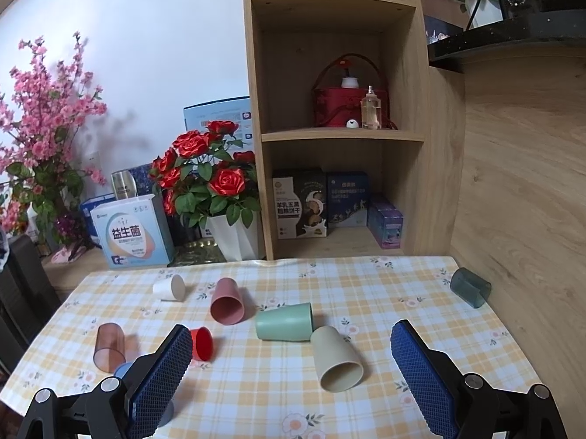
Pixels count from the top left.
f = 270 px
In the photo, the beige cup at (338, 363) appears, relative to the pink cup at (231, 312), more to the right.
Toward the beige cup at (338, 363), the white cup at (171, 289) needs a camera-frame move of 35.8 cm right, 8.1 cm down and 23.3 cm back.
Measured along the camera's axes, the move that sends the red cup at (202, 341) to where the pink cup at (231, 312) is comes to 3.6 cm right, 3.6 cm up and 11.2 cm forward.
